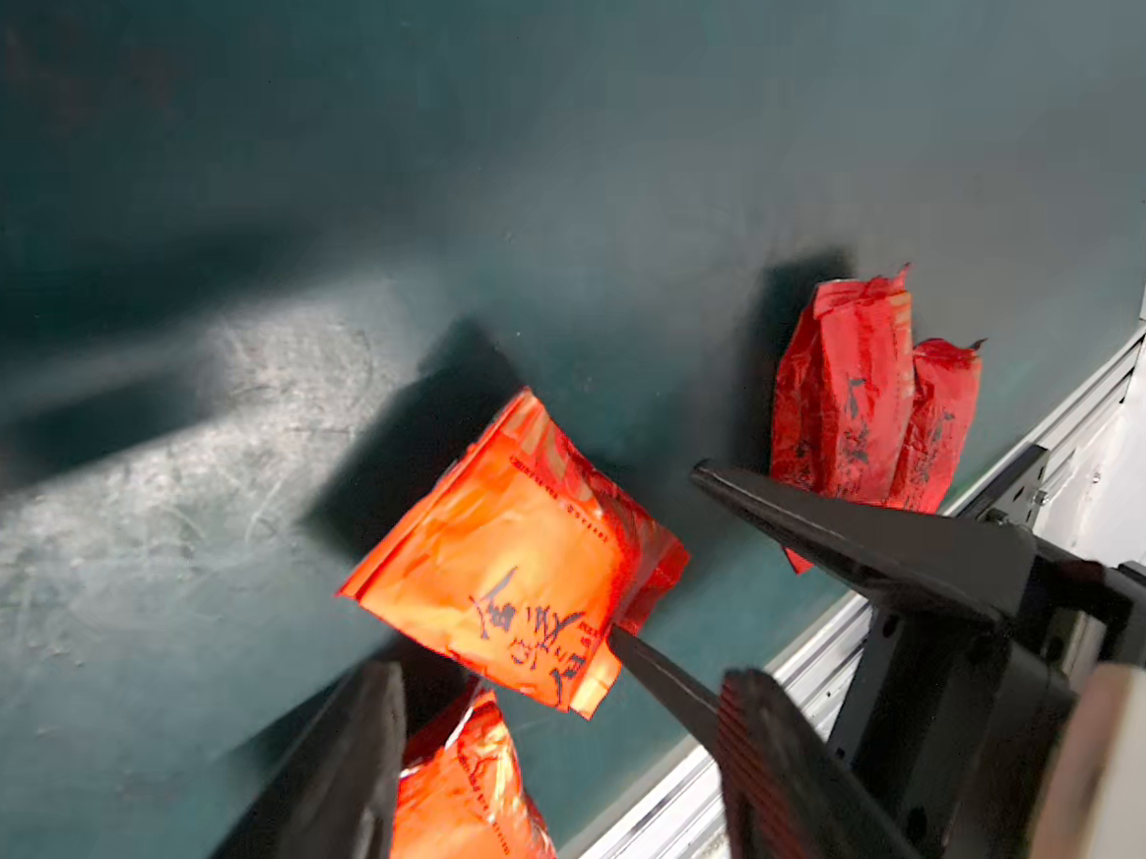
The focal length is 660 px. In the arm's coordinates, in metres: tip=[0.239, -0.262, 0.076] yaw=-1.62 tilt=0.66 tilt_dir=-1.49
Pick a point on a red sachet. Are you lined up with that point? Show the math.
Red sachet: at (846, 371)
Going straight down, the gripper lands at: (419, 535)
Error right in the image ≈ 0.150 m
Error up in the image ≈ -0.010 m (measured in the arm's xy plane; from this camera angle, the point appears above the landing spot)
Image right, in the arm's axes = (cos(yaw), sin(yaw)) = (cos(-1.62), sin(-1.62)) = (-0.049, -0.999)
Image up, in the arm's axes = (-sin(yaw), cos(yaw)) = (0.999, -0.049)
Move = error right × image right + error up × image up = 0.150 × (-0.049, -0.999) + (-0.010) × (0.999, -0.049) = (-0.017, -0.149) m
New position = tip + move = (0.239, -0.262) + (-0.017, -0.149) = (0.222, -0.411) m
Distance to move = √((-0.017)² + (-0.149)²) = 0.150 m
Lined up (within 0.02 m)? 0.150 ≥ 0.02, so no
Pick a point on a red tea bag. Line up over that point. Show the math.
Red tea bag: at (525, 560)
Going straight down, the gripper lands at: (419, 535)
Error right in the image ≈ 0.023 m
Error up in the image ≈ -0.016 m
Image right, in the arm's axes = (cos(yaw), sin(yaw)) = (cos(-1.62), sin(-1.62)) = (-0.049, -0.999)
Image up, in the arm's axes = (-sin(yaw), cos(yaw)) = (0.999, -0.049)
Move = error right × image right + error up × image up = 0.023 × (-0.049, -0.999) + (-0.016) × (0.999, -0.049) = (-0.017, -0.022) m
New position = tip + move = (0.239, -0.262) + (-0.017, -0.022) = (0.222, -0.284) m
Distance to move = √((-0.017)² + (-0.022)²) = 0.028 m
Already lined up (within 0.02 m)? 0.028 ≥ 0.02, so no
